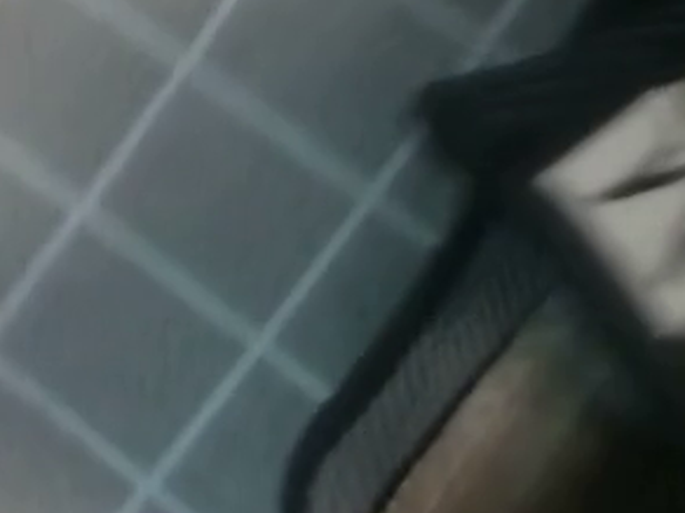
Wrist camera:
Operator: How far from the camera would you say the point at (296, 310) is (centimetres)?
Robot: 28.9 cm from the camera.
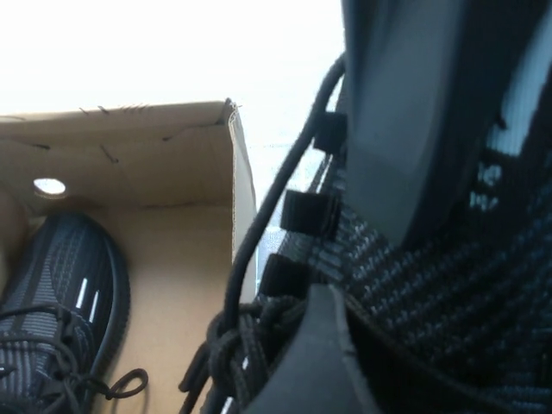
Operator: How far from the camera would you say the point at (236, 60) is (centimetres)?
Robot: 55.0 cm from the camera.
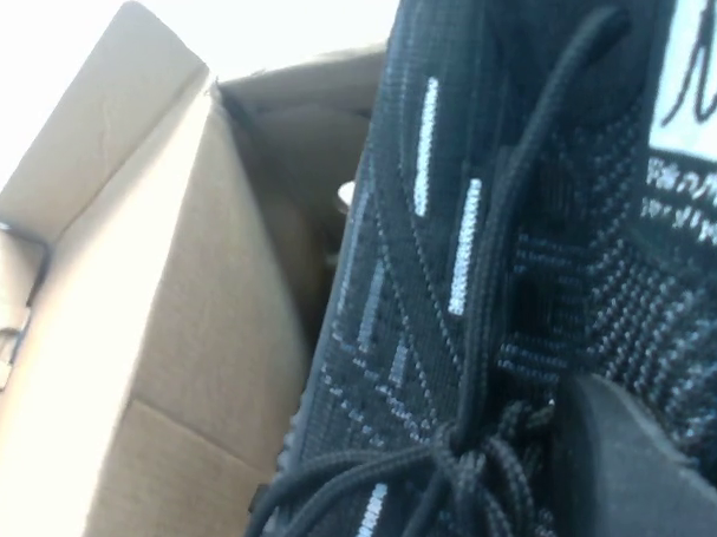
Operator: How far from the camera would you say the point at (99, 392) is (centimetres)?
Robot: 25.4 cm from the camera.
